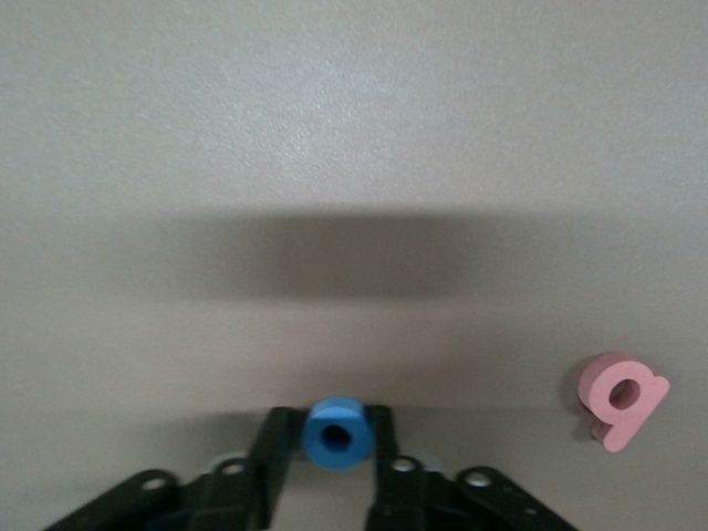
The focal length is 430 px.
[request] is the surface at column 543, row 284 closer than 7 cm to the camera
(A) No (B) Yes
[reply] A
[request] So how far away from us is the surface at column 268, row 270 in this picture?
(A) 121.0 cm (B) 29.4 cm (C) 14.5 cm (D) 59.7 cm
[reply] C
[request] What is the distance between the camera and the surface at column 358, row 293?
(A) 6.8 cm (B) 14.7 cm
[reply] B
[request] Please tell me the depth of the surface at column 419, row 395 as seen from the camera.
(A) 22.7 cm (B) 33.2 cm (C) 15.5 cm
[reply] C
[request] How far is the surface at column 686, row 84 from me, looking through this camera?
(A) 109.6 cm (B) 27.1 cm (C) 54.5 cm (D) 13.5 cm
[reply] D
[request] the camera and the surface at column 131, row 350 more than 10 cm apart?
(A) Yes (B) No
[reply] A
